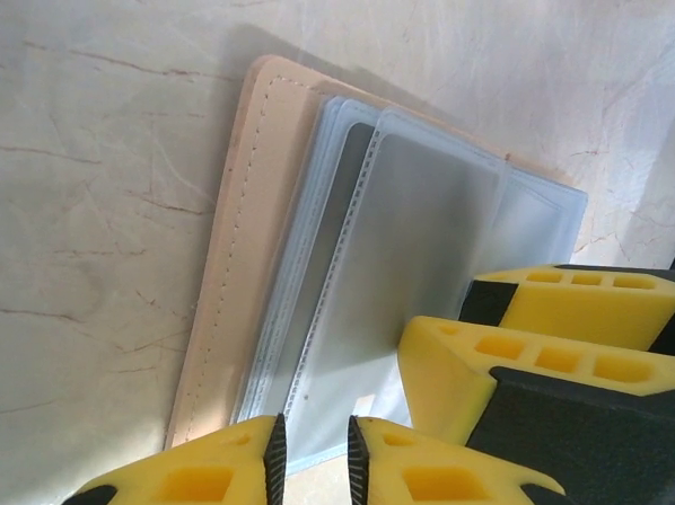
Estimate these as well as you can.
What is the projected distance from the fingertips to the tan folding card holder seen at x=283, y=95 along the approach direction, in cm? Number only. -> 2.2
